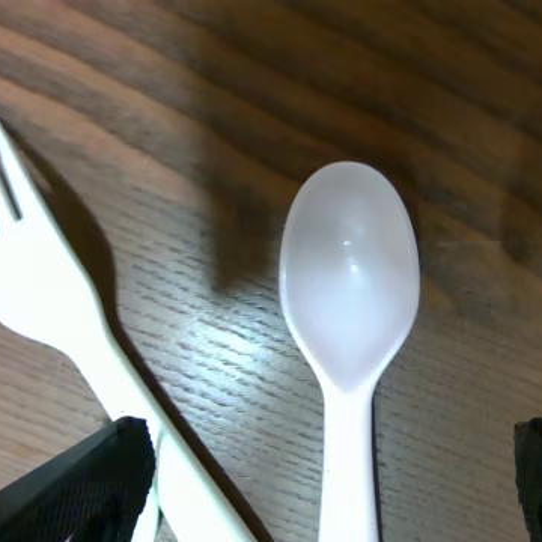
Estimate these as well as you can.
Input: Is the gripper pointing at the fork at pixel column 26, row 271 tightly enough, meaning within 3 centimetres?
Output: Nope
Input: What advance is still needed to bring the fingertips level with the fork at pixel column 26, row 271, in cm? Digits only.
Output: 4
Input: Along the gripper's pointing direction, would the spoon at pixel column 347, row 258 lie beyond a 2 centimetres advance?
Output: Yep
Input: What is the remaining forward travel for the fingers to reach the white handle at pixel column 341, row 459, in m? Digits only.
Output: 0.03
